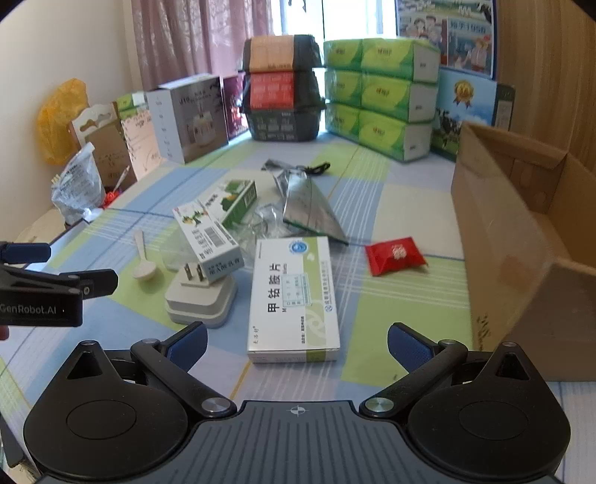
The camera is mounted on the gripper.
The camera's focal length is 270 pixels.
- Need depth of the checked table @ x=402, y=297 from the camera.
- ~26.6cm
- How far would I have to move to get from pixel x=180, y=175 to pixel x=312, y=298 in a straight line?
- ~44.3cm
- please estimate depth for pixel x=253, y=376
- ~21.0cm
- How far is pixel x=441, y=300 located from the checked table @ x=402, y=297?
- ~4.2cm
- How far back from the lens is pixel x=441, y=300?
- ~25.8cm
